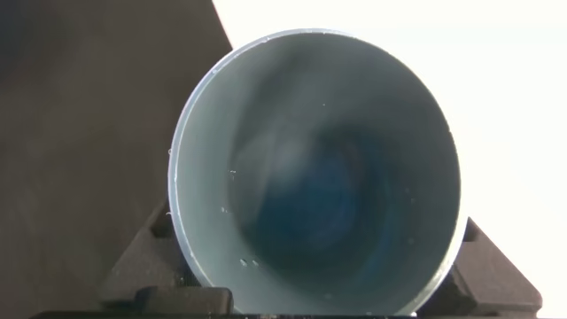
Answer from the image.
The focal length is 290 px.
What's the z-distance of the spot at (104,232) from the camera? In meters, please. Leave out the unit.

0.273

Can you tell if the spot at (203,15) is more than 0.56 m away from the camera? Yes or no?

No

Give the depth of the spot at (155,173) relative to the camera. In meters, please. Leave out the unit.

0.308

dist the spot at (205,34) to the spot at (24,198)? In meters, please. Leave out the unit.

0.238

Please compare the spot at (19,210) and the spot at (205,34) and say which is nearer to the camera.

spot at (19,210)

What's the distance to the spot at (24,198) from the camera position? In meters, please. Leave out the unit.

0.221

